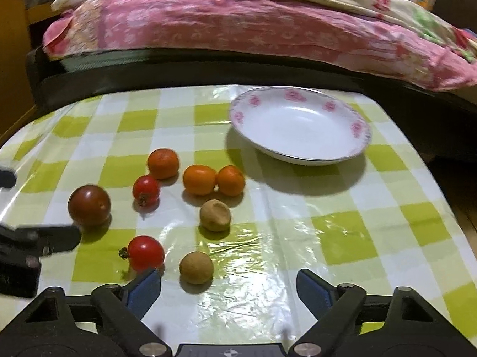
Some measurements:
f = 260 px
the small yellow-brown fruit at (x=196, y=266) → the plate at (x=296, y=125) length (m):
0.241
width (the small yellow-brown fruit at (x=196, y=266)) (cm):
2.6
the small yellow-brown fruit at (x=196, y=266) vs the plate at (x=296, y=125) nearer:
small yellow-brown fruit
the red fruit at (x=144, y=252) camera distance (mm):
188
